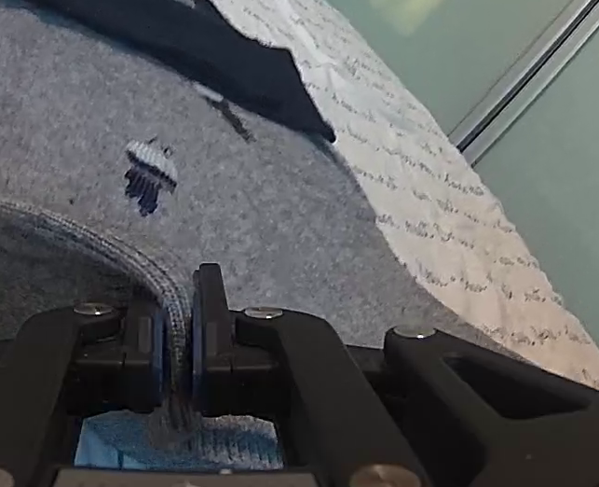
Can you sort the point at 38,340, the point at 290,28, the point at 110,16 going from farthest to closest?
the point at 290,28, the point at 110,16, the point at 38,340

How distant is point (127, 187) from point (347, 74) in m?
0.607

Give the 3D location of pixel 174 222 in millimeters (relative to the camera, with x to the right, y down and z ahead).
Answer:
(-61, -10, 341)

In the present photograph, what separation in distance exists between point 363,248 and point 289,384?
407 millimetres

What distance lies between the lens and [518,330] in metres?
0.645

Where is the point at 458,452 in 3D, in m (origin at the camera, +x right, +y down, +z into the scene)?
(0.019, 0.025, 0.078)

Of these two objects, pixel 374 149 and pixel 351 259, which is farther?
pixel 374 149

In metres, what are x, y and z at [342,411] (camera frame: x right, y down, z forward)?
(0.005, 0.020, 0.080)

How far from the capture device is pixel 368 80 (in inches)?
37.80

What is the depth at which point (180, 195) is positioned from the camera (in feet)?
1.191

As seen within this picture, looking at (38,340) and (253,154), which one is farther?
(253,154)

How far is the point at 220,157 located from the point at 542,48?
1150 mm

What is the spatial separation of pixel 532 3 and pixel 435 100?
0.316 m

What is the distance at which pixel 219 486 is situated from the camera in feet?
0.208

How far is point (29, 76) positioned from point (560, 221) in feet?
3.799

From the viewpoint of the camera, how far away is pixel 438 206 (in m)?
0.761

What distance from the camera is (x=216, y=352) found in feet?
0.348

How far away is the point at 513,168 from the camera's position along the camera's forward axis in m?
1.379

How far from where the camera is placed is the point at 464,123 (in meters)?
1.474

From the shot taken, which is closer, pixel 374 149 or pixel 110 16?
pixel 110 16

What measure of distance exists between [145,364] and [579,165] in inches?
52.19

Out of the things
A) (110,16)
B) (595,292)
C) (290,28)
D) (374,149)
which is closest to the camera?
(110,16)

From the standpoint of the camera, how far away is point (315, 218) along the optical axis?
18.55 inches
